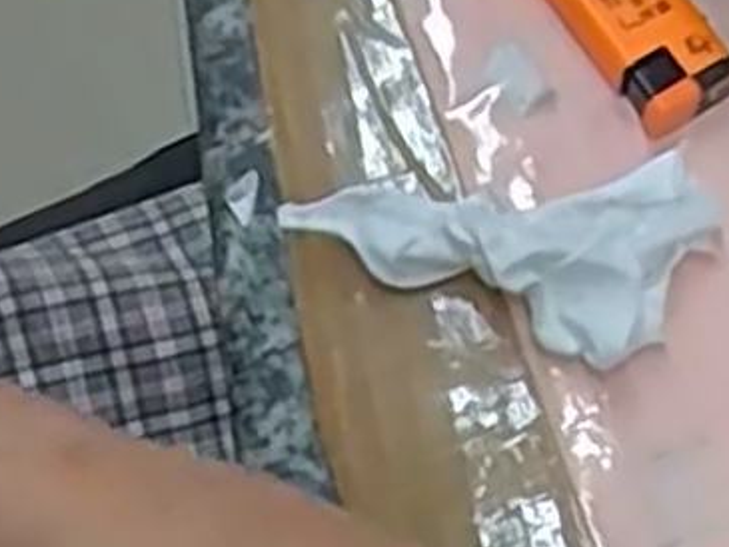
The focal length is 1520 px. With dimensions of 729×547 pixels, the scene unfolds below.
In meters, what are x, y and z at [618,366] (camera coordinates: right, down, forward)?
(0.049, 0.018, 0.288)

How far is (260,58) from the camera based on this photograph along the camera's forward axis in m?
0.33

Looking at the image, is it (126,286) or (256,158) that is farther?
(126,286)

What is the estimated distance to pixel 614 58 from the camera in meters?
0.30

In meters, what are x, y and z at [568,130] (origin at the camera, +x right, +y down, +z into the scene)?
(0.042, -0.030, 0.312)

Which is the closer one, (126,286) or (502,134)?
(502,134)

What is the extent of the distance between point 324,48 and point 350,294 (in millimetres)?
55

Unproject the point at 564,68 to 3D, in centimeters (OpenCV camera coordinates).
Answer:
(4.2, -4.3, 31.3)

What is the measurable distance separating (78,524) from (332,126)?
111mm

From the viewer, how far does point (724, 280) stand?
0.970 ft

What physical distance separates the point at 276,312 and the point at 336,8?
68mm

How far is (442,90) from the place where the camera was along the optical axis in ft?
1.04

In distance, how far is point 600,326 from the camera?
281 mm

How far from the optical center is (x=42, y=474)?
24.4cm

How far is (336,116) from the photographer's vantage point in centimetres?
31.7

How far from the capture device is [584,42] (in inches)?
12.18

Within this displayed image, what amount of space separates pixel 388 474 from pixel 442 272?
0.04m

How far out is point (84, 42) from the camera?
139.3cm

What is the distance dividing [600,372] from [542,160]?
0.05 meters

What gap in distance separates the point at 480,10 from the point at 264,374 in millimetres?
90
